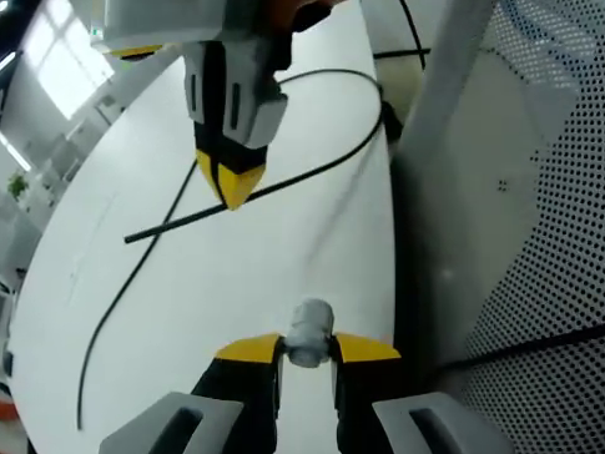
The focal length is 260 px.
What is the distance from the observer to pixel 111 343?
266 mm

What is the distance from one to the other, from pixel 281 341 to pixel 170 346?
0.201 metres

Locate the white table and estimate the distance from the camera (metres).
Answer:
[278,266], 0.252 metres

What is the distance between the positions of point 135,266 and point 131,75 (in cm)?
140.3

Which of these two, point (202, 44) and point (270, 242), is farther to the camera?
point (270, 242)

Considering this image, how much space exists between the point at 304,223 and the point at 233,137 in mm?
142

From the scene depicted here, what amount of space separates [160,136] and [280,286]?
0.534 metres

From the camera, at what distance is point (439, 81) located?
19.1cm

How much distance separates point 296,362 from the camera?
0.111 m

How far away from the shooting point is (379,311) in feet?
0.646

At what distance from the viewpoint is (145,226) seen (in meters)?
0.369

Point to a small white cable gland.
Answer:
[308,328]

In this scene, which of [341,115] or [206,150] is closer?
[206,150]

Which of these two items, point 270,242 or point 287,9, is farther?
point 270,242

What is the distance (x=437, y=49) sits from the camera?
175 millimetres

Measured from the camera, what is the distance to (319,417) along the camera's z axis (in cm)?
16.5

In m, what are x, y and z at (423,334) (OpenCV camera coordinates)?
(0.095, 0.086, 0.181)

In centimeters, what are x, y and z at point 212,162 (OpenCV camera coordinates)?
(-6.4, -4.5, 17.7)

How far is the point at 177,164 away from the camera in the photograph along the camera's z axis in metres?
0.435
